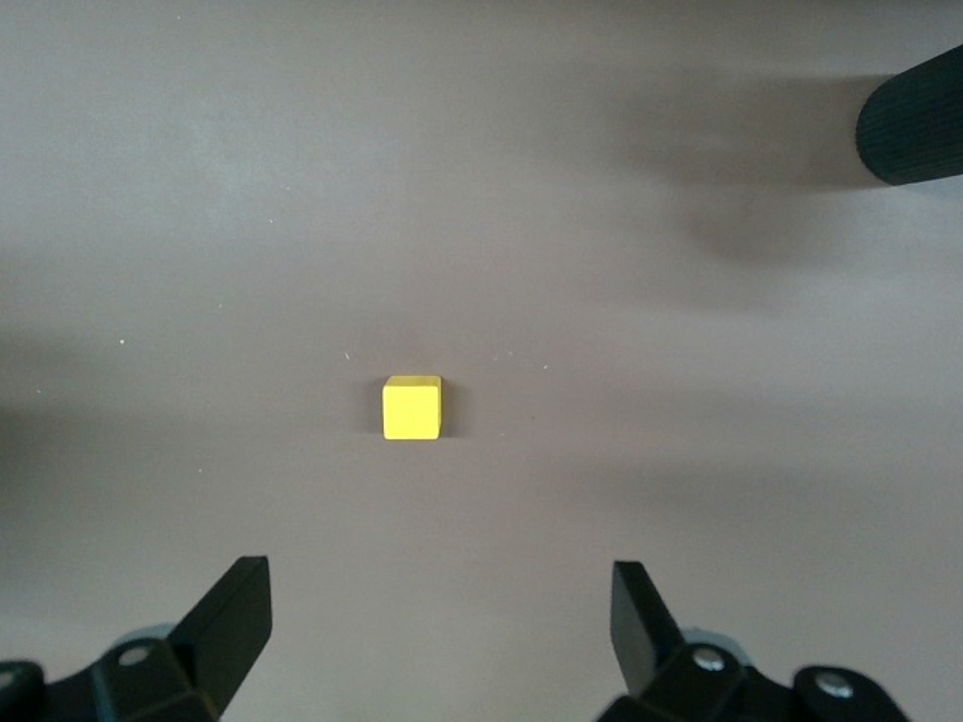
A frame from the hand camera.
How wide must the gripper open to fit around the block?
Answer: 0.054m
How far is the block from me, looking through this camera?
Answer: 0.520m
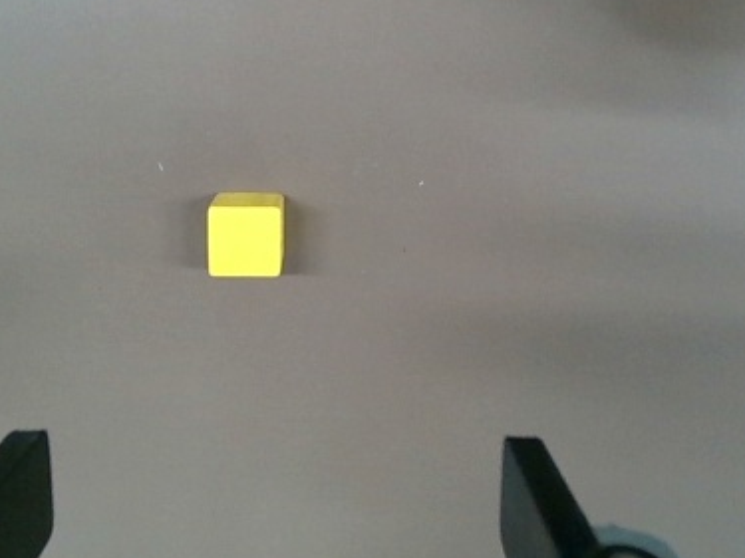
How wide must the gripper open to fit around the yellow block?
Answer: 0.052m
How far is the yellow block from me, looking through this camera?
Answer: 0.522m
